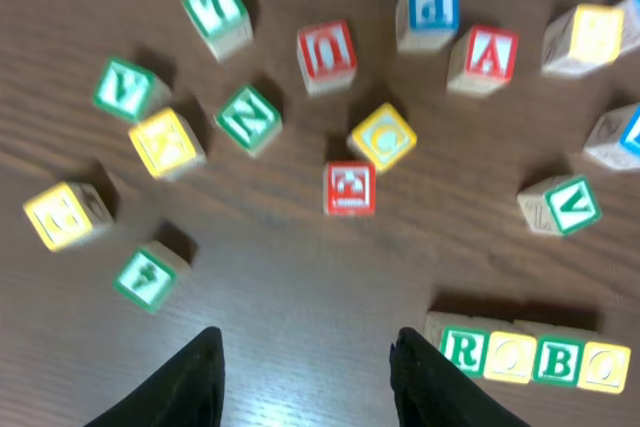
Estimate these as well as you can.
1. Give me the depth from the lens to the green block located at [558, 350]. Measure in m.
Maybe 0.239 meters.
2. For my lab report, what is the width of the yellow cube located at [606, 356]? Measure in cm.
Looks like 2.8 centimeters.
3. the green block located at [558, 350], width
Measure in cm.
It measures about 2.8 centimeters.
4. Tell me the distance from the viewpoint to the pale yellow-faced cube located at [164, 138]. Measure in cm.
Depth: 22.7 centimeters.
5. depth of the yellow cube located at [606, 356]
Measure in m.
It's roughly 0.239 meters from the lens.
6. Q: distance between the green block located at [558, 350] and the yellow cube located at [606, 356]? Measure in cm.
Roughly 3.1 centimeters.
